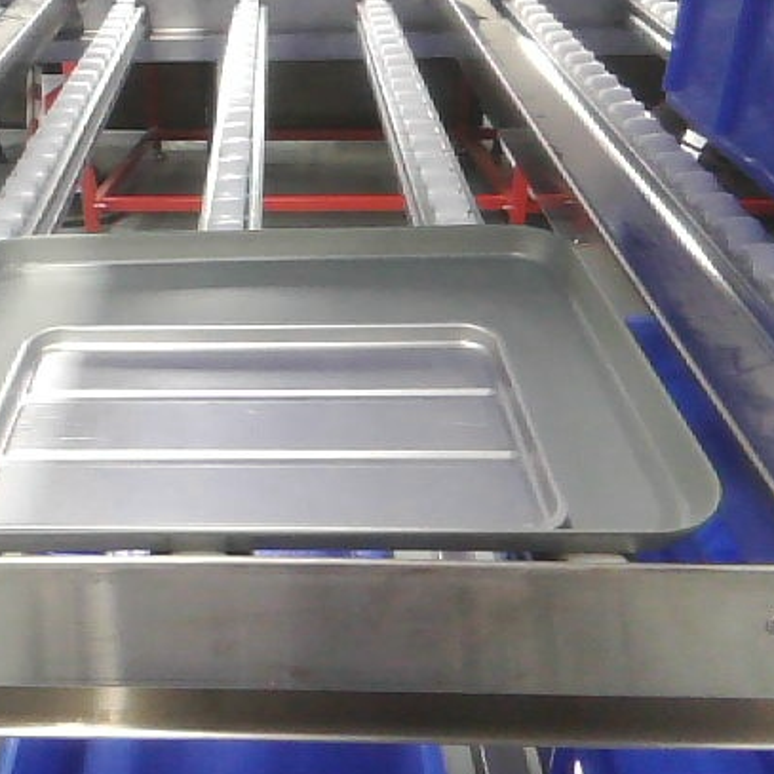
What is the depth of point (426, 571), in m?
0.321
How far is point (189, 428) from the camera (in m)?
0.413
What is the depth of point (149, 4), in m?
1.159
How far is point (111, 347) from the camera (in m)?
0.472
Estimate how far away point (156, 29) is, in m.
1.168
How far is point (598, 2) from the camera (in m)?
1.154
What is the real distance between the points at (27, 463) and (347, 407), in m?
0.142
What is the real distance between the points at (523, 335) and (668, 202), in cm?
25.0
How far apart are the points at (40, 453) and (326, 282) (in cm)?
20.3
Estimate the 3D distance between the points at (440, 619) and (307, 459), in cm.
9.1
